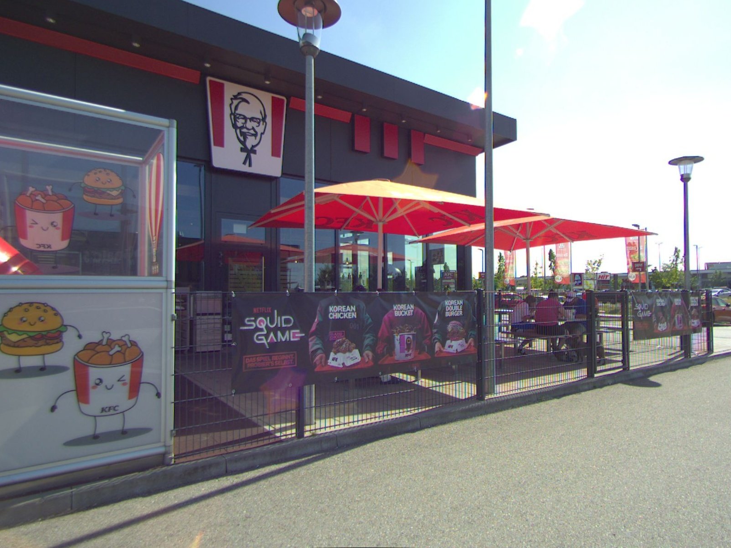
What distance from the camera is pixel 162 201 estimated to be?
135 inches

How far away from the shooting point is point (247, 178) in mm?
10821

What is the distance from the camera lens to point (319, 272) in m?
64.4

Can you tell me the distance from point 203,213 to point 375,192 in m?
5.74

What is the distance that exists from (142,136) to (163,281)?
1.14 metres

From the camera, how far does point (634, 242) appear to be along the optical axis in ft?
96.9

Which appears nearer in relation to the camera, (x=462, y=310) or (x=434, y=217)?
(x=462, y=310)

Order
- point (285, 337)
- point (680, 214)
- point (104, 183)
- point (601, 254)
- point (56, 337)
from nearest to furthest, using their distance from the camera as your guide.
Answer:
point (56, 337) < point (285, 337) < point (104, 183) < point (680, 214) < point (601, 254)

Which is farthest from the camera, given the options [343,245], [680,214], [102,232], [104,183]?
[343,245]

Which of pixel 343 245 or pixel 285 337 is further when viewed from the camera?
pixel 343 245

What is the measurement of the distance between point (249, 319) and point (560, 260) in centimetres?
4271

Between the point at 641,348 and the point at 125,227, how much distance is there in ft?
31.7

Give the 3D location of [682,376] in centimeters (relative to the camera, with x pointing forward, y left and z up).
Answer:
(706, -500, -156)

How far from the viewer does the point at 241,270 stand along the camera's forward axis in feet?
136

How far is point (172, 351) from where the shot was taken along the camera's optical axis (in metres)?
9.03

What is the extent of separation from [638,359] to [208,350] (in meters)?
8.17

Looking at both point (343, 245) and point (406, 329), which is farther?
point (343, 245)

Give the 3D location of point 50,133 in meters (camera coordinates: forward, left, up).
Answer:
(3.21, 2.24, 0.96)

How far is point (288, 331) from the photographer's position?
12.9ft

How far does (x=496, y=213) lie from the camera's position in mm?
7831

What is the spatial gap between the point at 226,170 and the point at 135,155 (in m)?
6.40

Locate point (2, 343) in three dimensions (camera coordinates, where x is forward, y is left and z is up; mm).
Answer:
(2874, 2315, -423)

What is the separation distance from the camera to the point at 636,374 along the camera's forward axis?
23.5ft
